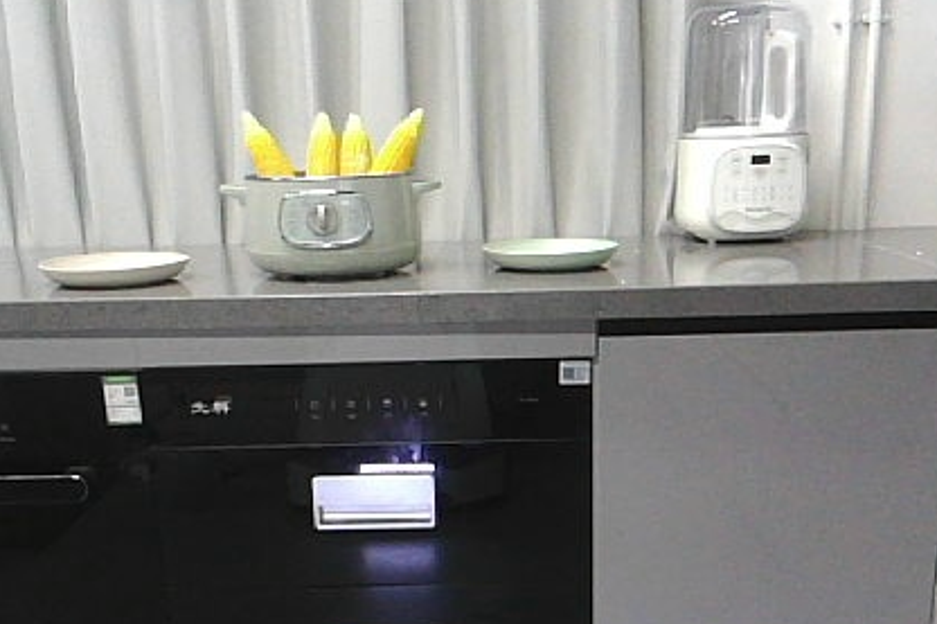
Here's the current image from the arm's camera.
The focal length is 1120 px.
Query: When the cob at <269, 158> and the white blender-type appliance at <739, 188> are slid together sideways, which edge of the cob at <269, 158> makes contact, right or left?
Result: right
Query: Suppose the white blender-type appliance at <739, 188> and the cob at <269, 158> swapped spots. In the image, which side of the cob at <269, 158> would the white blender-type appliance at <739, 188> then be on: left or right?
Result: left
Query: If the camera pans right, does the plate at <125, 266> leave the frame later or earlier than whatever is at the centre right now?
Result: earlier
